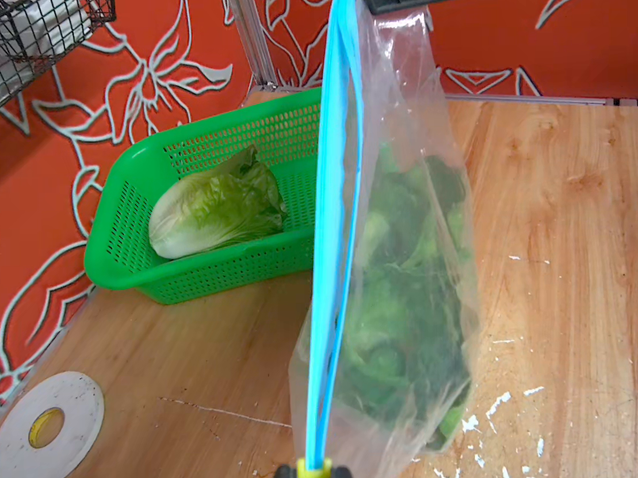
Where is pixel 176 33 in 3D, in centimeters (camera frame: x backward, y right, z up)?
(-67.0, -23.7, 31.8)

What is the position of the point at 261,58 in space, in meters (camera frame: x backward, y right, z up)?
(-0.852, -0.121, 0.356)

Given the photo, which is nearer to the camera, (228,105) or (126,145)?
(126,145)

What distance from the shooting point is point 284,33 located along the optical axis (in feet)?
2.65

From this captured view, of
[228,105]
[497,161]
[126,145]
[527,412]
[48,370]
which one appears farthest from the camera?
[228,105]

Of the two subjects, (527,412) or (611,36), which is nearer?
(527,412)

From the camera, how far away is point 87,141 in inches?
21.77

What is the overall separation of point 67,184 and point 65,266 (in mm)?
107

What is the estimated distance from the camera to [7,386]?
1.597 feet

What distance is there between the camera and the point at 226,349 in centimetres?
44.8

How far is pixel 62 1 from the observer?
0.38 m

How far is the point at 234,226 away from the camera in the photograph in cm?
47.2

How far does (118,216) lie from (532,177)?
550mm

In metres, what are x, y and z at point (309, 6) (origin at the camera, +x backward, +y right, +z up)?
(-0.748, -0.017, 0.400)

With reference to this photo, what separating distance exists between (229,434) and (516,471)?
10.57 inches

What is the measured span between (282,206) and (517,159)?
1.088 ft

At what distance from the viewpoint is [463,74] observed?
723 millimetres

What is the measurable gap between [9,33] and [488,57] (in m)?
0.67

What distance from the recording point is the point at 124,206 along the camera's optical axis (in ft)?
1.75

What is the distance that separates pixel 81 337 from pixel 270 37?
636 millimetres

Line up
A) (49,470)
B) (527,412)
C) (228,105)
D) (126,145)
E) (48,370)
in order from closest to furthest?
(527,412) < (49,470) < (48,370) < (126,145) < (228,105)

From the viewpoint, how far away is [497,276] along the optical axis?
43.8 centimetres

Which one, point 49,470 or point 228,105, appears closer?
point 49,470
